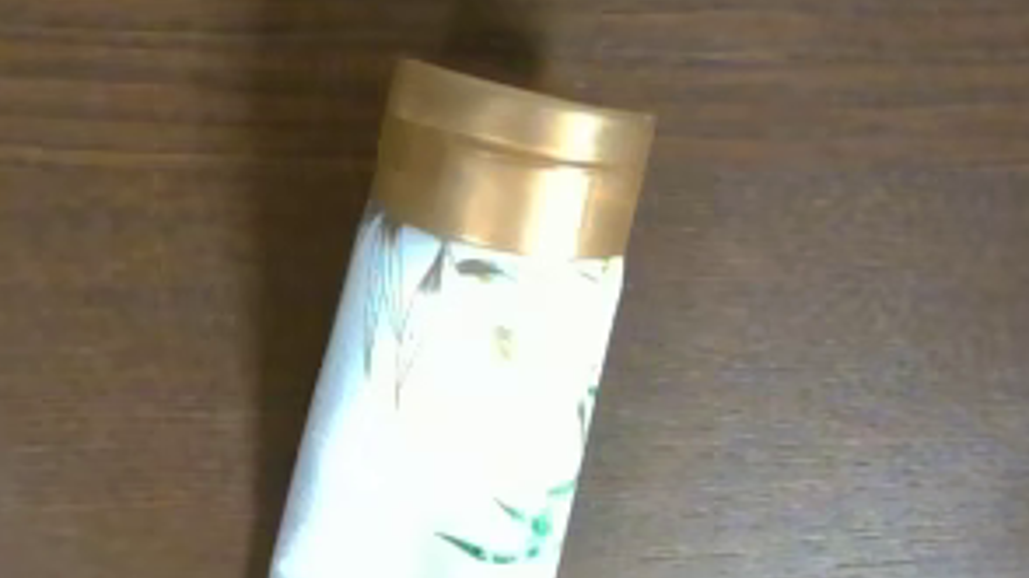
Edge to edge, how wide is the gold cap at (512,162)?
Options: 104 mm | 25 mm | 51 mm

25 mm

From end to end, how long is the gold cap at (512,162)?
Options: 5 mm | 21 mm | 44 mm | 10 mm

44 mm

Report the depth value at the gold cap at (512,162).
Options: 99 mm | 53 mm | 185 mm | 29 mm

185 mm

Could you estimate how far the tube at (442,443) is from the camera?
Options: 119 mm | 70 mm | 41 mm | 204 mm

204 mm

